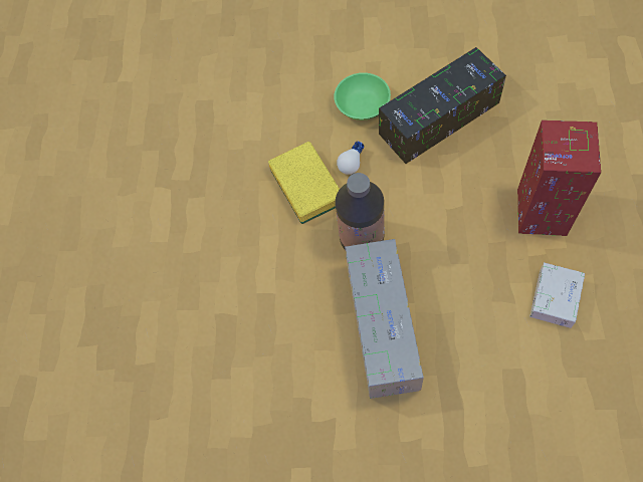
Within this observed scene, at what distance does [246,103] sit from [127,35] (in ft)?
0.912

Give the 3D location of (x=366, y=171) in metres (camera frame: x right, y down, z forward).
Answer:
(0.070, -0.110, 1.109)

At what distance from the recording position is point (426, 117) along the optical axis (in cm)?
105.7

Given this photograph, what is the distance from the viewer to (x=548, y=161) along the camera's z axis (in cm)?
88.4

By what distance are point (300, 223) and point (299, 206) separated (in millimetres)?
31

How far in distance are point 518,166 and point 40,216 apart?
757 millimetres

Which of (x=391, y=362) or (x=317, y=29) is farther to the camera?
(x=317, y=29)

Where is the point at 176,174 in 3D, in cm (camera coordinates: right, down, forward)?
(-23.4, -10.8, 113.5)

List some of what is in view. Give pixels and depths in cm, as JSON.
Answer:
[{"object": "box", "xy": [558, 177], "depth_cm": 89.1}, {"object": "bottle", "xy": [360, 211], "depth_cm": 93.6}]

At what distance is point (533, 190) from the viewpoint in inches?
36.91

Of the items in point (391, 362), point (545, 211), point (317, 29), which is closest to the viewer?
point (391, 362)

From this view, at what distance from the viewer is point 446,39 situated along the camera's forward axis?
1208mm

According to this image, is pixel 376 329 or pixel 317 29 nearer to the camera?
pixel 376 329

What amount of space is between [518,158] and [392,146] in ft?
0.647

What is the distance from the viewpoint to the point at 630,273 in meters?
1.003

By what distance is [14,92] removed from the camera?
123.3 cm

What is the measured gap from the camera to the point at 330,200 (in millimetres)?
1061

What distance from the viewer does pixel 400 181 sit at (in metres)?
1.097
